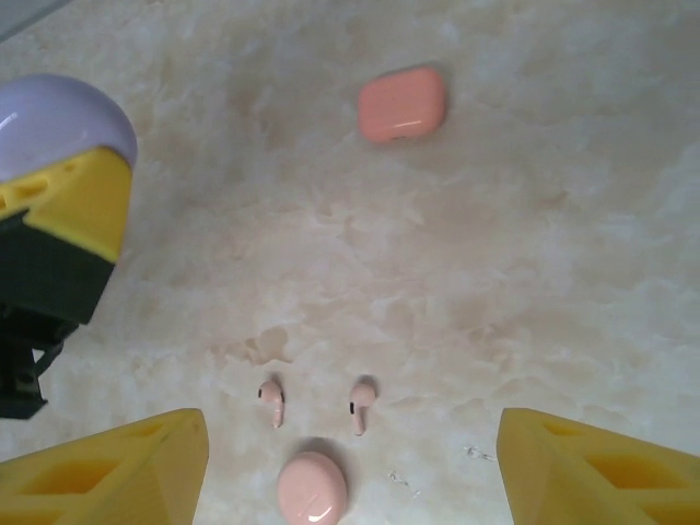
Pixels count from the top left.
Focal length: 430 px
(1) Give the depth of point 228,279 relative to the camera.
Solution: 35.1 centimeters
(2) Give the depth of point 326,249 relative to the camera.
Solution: 31.2 centimeters
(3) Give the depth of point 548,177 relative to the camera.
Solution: 25.1 centimeters
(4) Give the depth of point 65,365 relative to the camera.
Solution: 43.4 centimeters
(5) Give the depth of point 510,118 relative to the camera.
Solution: 26.6 centimeters
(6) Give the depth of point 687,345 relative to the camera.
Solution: 21.0 centimeters
